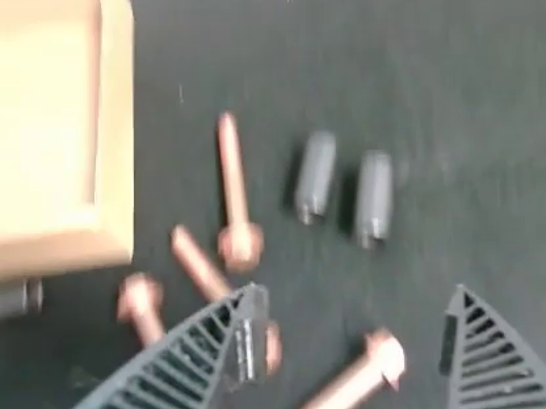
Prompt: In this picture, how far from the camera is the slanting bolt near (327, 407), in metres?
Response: It's about 0.24 m away.

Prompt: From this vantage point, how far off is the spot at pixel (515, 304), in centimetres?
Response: It's 25 cm away.

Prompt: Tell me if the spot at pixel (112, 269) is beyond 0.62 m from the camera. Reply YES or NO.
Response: NO

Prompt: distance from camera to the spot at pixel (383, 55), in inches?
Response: It's roughly 12 in from the lens.

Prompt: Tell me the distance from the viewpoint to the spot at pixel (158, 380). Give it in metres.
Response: About 0.10 m.

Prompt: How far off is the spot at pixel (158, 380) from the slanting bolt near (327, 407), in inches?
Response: Roughly 6 in in a straight line.

